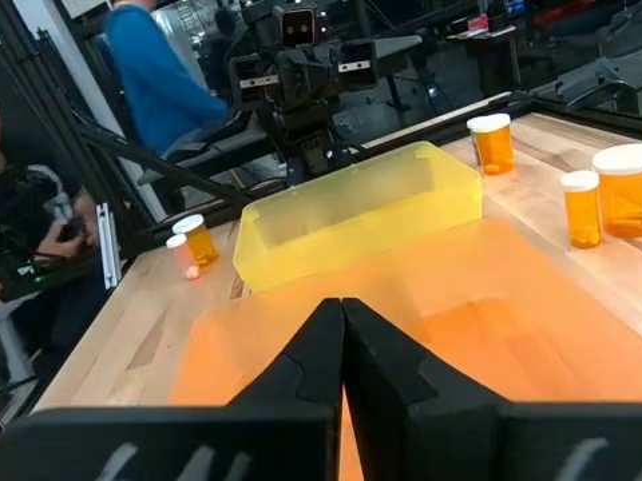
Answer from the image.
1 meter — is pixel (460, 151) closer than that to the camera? yes
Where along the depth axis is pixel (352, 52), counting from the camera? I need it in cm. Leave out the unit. 55.0
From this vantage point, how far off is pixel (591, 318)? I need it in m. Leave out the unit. 0.310
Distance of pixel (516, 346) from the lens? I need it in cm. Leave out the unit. 30.9
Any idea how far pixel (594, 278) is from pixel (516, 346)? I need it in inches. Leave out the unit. 3.7
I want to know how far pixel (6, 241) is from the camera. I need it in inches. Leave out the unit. 30.8
